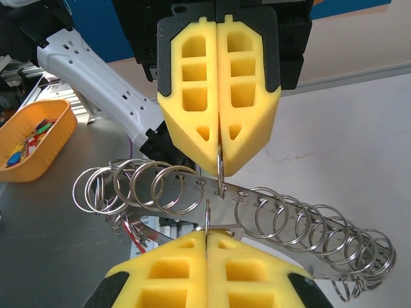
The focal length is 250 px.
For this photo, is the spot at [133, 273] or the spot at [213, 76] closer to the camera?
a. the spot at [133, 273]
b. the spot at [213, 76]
a
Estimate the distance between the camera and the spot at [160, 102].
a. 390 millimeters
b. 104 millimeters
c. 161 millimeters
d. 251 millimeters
b
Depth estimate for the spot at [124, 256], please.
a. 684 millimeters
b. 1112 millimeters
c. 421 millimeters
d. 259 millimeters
c
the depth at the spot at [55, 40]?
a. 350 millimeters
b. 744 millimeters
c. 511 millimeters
a
